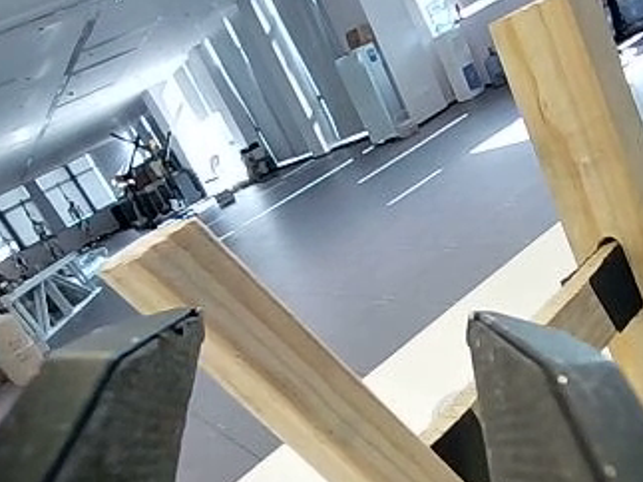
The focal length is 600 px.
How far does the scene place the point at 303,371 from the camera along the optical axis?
143mm

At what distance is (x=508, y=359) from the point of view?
0.08 m

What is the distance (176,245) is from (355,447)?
0.216ft

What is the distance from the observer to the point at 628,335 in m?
0.23

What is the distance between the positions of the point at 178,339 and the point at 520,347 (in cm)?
5.1

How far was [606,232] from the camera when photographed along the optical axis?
0.23 m

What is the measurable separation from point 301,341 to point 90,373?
76 mm

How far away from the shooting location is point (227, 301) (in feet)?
0.45

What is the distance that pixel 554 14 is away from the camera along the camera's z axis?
21.5 centimetres

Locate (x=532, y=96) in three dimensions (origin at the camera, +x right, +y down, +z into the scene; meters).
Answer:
(0.079, -0.054, 0.229)

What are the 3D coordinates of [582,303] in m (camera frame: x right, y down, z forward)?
(0.091, 0.022, 0.206)

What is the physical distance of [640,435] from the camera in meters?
0.06

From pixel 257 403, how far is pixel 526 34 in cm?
16.6

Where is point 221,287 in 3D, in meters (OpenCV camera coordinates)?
(-0.022, 0.011, 0.137)

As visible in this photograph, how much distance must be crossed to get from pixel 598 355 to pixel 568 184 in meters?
0.17

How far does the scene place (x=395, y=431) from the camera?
151mm

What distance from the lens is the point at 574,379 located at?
0.07 m
